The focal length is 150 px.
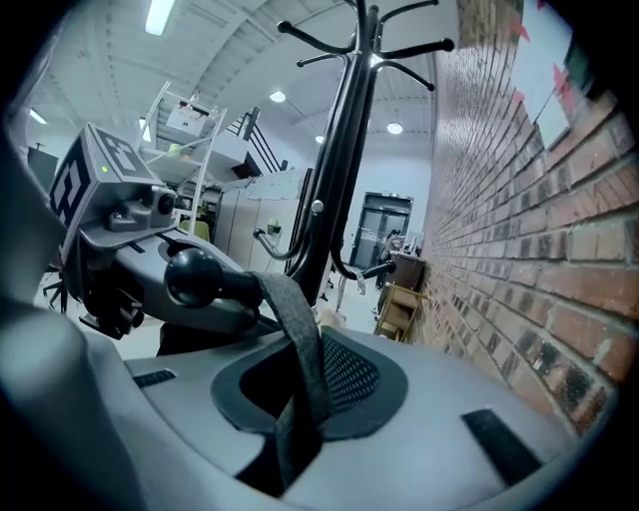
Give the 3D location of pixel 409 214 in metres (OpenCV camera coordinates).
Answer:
(2.827, -1.261, 4.194)

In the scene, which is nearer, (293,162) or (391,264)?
(391,264)

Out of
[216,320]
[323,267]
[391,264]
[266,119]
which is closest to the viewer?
[216,320]

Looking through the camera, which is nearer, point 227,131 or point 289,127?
point 227,131

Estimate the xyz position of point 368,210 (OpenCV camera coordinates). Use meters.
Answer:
(1.737, -1.548, 4.981)

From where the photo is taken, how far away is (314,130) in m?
4.714

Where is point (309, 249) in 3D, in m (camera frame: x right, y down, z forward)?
(-0.010, -0.005, 0.145)

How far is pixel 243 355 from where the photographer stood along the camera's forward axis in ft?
0.203

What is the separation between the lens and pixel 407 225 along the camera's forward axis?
425.0cm

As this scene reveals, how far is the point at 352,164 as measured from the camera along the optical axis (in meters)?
0.150

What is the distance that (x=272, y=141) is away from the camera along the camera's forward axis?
13.522ft

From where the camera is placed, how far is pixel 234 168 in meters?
3.614

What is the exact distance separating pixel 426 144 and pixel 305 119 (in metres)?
4.215

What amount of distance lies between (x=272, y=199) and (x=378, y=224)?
389.9 centimetres

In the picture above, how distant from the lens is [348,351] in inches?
2.95

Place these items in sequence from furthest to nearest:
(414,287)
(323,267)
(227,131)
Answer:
(227,131) → (414,287) → (323,267)

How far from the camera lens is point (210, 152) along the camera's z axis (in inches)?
36.91

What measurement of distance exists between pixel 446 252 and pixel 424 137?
209.07 inches

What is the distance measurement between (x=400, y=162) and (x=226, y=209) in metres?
5.362

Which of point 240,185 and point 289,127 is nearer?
point 240,185

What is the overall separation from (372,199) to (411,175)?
1.515 meters

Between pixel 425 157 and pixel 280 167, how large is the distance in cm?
476.7

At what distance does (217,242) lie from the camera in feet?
10.657
